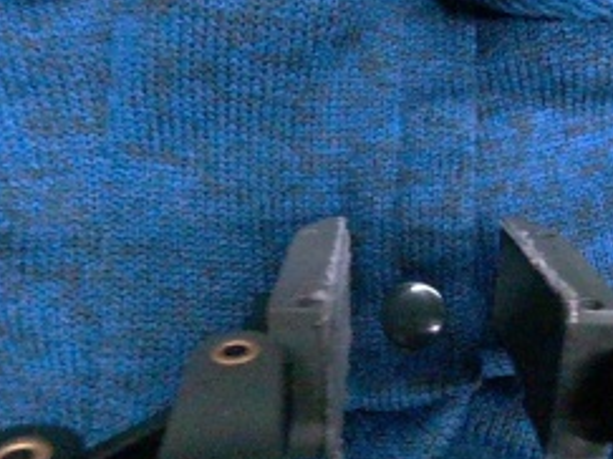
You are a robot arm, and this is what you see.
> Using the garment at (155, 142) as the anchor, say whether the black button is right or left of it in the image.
Right
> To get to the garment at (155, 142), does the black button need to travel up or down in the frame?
Up
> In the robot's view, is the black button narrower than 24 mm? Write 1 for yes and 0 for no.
1
